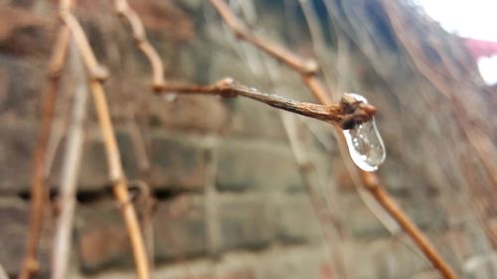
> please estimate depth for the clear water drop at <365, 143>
163 mm
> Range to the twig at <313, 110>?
153 mm
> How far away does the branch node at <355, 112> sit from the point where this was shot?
150 mm
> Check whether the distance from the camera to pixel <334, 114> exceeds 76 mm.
yes
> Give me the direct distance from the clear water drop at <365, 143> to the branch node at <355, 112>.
14 mm
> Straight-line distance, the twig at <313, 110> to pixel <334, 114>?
4 mm
